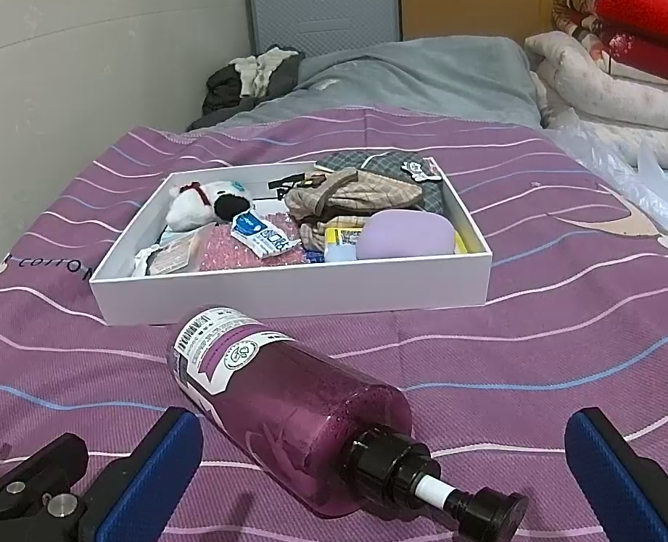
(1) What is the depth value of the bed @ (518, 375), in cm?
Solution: ~21.1 cm.
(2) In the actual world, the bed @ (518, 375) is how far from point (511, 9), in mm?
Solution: ~1129 mm.
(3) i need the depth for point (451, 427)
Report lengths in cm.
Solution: ~18.3 cm.
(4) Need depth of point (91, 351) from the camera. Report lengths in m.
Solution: ~0.252 m.
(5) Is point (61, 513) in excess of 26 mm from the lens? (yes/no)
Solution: Yes.
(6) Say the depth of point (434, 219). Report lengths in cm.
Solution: ~29.8 cm.
